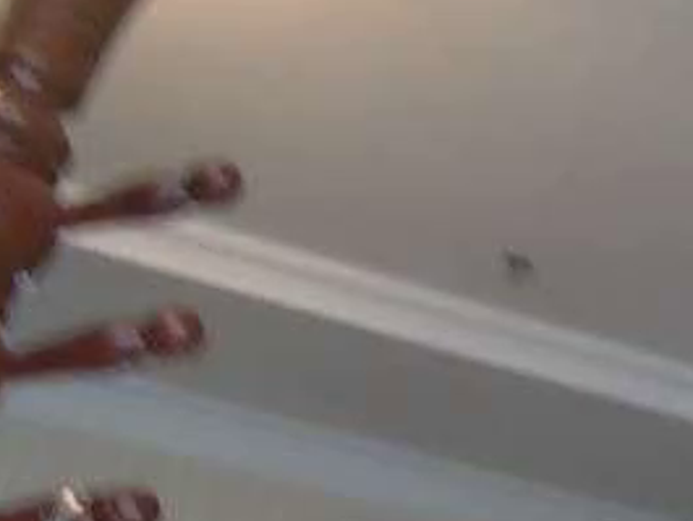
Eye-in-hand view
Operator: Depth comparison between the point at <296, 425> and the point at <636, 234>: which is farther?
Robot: the point at <296, 425>
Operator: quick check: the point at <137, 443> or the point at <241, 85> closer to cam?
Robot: the point at <241, 85>
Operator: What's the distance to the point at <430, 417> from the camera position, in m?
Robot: 3.39m
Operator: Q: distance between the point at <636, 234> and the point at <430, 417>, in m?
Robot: 1.21m
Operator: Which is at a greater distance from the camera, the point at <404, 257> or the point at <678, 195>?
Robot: the point at <404, 257>
